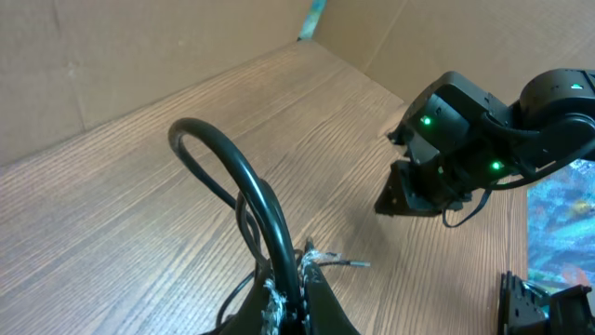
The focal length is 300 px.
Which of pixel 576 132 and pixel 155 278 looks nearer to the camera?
pixel 576 132

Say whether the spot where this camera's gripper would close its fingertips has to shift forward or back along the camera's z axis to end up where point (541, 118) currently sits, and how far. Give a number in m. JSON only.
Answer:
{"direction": "forward", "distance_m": 0.173}

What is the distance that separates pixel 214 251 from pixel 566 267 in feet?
3.726

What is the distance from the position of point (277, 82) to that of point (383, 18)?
37.1cm

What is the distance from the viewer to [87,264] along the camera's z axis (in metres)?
0.371

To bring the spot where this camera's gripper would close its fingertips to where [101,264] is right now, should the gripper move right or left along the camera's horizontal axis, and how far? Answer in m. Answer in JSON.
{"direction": "left", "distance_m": 0.246}

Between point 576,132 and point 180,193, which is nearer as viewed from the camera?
point 576,132

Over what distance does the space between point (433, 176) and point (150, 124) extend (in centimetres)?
47.4

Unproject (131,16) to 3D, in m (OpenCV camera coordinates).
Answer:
(-0.238, -0.216, 0.427)

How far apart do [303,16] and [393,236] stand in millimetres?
673

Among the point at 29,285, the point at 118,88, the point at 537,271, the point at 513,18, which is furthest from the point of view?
the point at 537,271

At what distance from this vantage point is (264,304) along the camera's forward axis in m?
0.065

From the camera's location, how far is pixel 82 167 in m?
0.447

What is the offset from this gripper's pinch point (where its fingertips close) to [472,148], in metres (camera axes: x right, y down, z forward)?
(0.186, -0.055, 0.223)

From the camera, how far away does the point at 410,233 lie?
59.5 cm

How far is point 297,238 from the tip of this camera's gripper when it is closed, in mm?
411

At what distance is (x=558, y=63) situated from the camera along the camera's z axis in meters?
0.700

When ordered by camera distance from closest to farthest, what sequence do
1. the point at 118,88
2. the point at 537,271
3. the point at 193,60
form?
1. the point at 118,88
2. the point at 193,60
3. the point at 537,271

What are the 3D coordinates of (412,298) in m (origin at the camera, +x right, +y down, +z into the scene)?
(0.190, 0.217, 0.501)

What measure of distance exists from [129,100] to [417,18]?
0.734m

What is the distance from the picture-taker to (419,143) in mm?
421

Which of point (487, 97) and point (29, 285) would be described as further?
point (29, 285)

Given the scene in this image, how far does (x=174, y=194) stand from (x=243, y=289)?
18.2 centimetres

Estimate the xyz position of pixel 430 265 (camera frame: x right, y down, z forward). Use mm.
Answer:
(247, 182, 560)

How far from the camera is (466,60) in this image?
0.796 meters

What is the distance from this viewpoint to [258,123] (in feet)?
2.118

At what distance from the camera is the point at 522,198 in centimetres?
82.0
